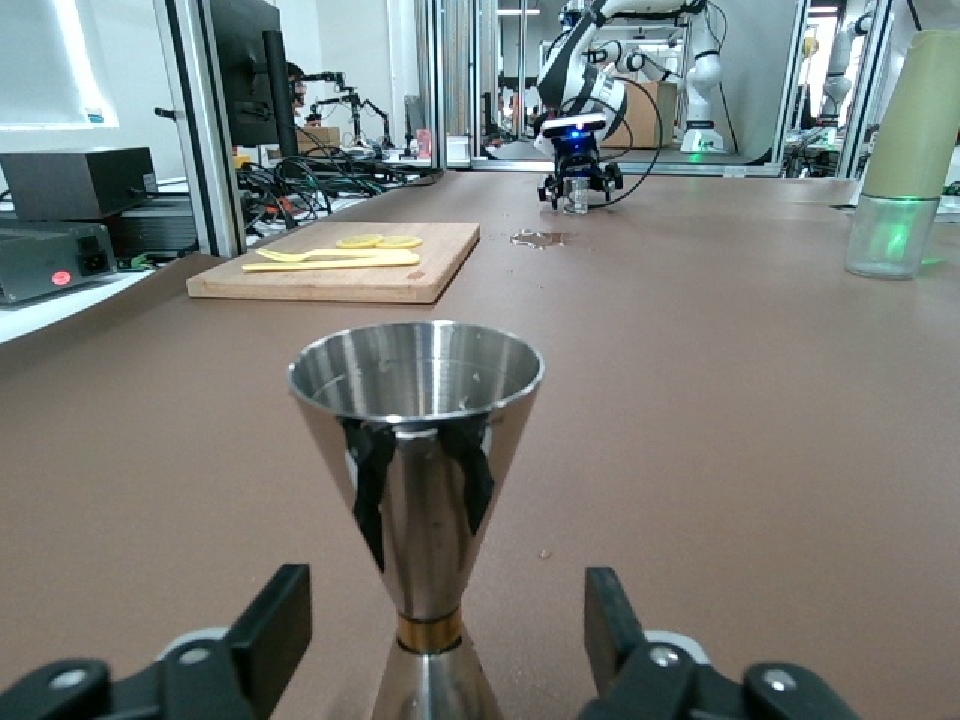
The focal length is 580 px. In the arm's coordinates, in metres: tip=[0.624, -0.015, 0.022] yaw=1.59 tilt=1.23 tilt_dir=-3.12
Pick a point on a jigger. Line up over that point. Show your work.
Jigger: at (387, 443)
Spot straight below the gripper: (448, 586)
Gap right in the picture ≈ -0.005 m
Gap up in the picture ≈ -0.039 m (measured parallel to the ground, though from here the point appears above the landing spot)
Picture right, in the arm's axes = (cos(yaw), sin(yaw)) = (cos(1.59), sin(1.59)) = (-0.019, 1.000)
Picture up, in the arm's axes = (-sin(yaw), cos(yaw)) = (-1.000, -0.019)
Move = gap right × picture right + gap up × picture up = -0.005 × (-0.019, 1.000) + (-0.039) × (-1.000, -0.019) = (0.039, -0.004) m
New position = tip + move = (0.624, -0.015) + (0.039, -0.004) = (0.663, -0.019) m
Distance to move = √(0.039² + (-0.004)²) = 0.039 m
Lined up before moving (within 0.02 m)? 0.039 ≥ 0.02, so no
